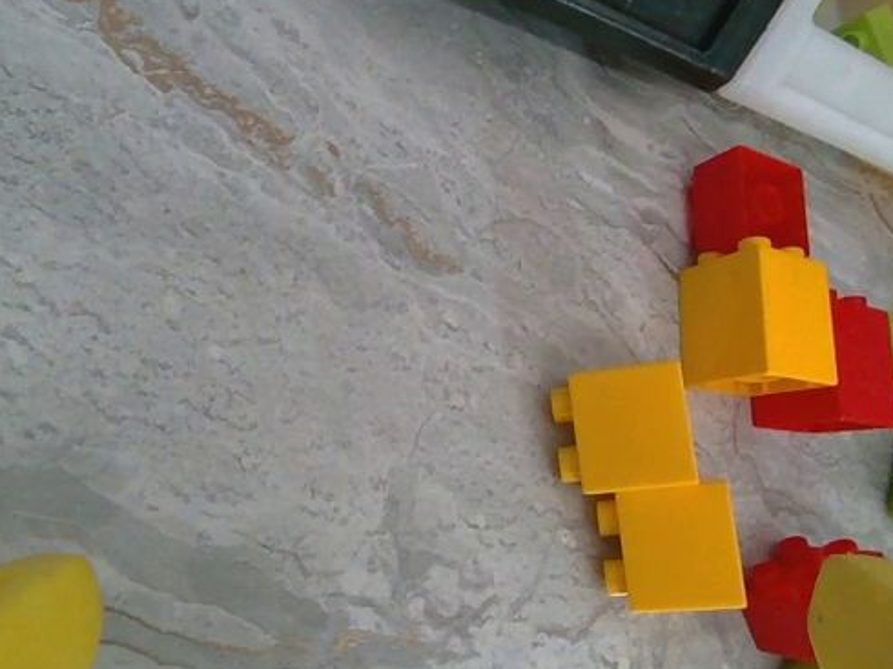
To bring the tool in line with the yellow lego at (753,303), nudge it right.
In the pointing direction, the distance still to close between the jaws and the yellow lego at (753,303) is 121 mm.
